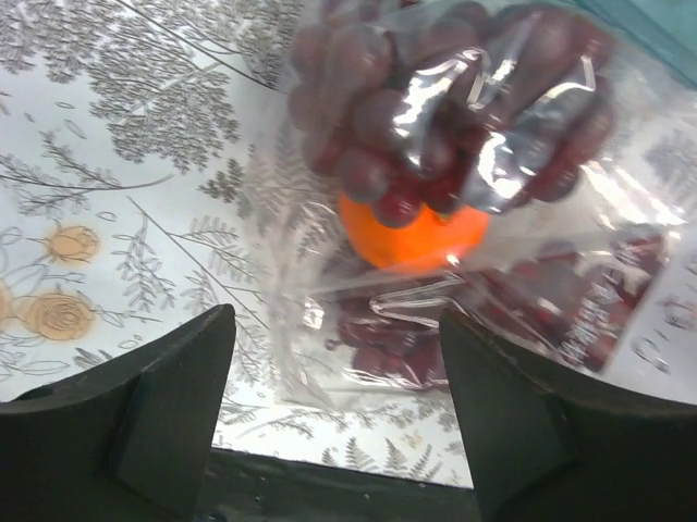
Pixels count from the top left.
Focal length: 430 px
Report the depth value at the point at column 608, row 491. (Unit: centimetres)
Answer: 6.0 centimetres.
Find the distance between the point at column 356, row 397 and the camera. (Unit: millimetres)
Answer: 292 millimetres.
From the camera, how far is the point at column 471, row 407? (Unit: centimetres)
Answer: 11.5 centimetres.
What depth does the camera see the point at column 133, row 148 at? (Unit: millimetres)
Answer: 188 millimetres.
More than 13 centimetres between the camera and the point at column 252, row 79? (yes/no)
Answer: Yes.
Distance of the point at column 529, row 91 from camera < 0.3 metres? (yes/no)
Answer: Yes.
